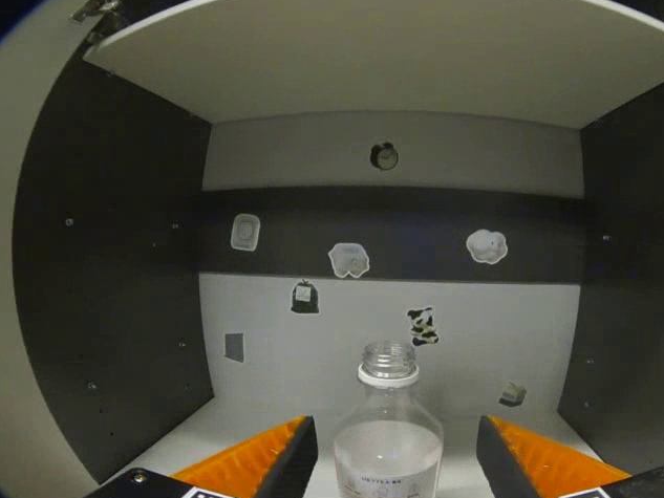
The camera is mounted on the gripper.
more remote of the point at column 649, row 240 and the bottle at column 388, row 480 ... the point at column 649, row 240
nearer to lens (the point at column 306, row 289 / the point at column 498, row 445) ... the point at column 498, row 445
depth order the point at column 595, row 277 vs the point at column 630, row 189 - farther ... the point at column 595, row 277
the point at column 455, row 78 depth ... 10.3in
